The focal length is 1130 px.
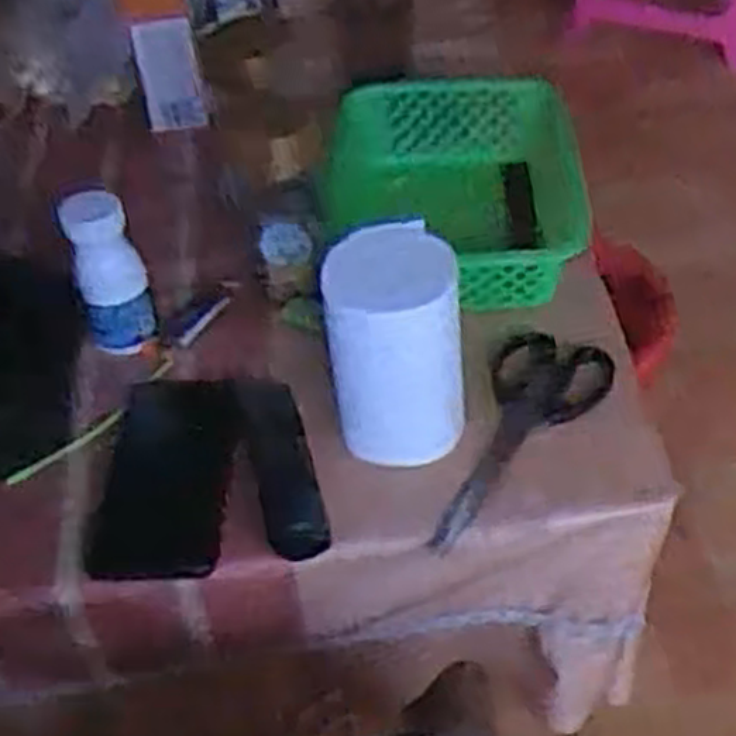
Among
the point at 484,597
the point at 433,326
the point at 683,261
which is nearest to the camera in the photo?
the point at 433,326

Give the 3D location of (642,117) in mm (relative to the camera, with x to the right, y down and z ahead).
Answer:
(438, -399, 1801)

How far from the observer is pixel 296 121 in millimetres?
766

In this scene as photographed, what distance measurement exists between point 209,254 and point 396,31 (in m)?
0.33

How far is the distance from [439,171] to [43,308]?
339 millimetres

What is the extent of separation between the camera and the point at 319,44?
1095 millimetres

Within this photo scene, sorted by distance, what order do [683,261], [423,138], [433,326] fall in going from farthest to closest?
[683,261] → [423,138] → [433,326]

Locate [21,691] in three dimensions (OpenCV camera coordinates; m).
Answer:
(-0.216, 0.203, 0.718)

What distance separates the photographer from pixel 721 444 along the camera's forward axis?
1.29 meters

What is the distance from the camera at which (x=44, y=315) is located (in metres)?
0.80

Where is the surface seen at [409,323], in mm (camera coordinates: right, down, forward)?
(24, -25, 644)

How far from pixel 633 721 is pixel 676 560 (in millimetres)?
175

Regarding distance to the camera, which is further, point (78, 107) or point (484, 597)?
point (78, 107)

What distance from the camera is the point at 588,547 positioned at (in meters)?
0.68

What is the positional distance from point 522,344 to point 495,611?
18.7cm

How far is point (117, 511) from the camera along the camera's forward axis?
2.860 feet

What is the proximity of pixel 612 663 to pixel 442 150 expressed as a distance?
1.457 feet

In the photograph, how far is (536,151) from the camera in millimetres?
940

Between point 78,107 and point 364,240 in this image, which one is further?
point 78,107

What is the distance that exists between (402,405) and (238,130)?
10.36 inches

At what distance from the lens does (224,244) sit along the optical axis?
2.840 feet

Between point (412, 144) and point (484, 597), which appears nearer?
point (484, 597)

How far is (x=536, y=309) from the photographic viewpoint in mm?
822
